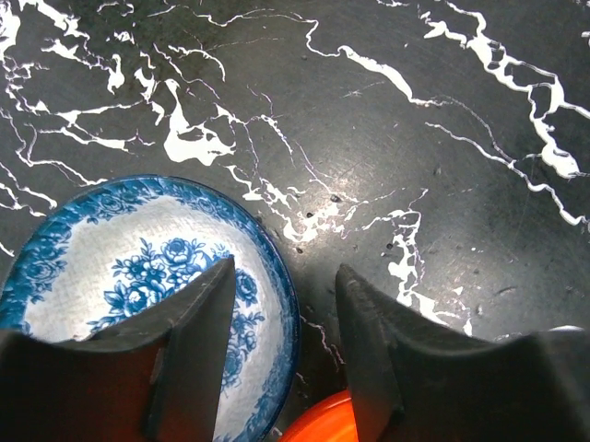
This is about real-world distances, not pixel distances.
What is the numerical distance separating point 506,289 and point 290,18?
0.610 feet

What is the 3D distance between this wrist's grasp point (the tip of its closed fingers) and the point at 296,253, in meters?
0.04

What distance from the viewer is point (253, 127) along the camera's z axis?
19.8 cm

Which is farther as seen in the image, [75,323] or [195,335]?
[75,323]

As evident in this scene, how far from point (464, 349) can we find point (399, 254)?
4.87 inches

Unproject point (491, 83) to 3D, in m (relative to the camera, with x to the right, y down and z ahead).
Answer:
(0.109, -0.075, 0.191)

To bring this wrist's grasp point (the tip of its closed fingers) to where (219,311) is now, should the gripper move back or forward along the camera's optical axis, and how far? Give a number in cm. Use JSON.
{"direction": "back", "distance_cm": 2.8}

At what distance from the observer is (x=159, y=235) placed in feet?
0.57

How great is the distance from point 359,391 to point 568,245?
0.485 ft

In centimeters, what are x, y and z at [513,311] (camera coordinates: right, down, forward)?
(11.2, 4.4, 17.7)

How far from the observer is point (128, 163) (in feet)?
0.66

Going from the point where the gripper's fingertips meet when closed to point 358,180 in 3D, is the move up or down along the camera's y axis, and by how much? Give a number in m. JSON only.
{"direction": "up", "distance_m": 0.042}

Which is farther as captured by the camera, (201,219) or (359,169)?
(359,169)

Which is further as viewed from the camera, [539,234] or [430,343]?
[539,234]

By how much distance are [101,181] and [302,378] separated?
152 millimetres

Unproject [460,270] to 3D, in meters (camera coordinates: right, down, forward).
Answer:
(0.087, 0.023, 0.181)

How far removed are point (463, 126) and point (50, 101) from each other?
234mm

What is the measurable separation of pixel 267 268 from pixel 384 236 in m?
0.07

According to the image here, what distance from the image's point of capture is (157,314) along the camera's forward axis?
0.09 meters

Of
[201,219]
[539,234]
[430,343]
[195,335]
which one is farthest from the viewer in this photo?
[539,234]

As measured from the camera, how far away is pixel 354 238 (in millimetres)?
187

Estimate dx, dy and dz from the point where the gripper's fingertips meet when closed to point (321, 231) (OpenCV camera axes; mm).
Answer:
(19, -15, 39)

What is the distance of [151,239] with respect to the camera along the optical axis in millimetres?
174

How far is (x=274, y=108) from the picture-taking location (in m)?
0.20

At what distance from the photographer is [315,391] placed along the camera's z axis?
0.588ft

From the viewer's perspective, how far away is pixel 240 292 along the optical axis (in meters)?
0.17

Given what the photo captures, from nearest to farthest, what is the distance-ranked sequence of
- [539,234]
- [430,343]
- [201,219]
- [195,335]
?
[430,343], [195,335], [201,219], [539,234]
